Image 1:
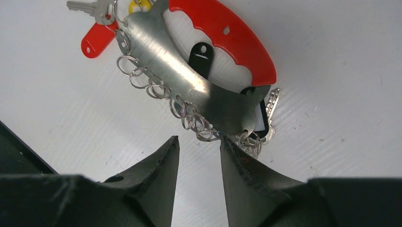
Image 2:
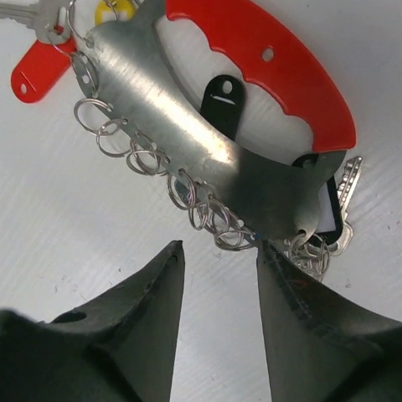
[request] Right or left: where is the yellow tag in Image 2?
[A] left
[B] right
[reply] [A]
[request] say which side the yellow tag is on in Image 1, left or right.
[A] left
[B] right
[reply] [A]
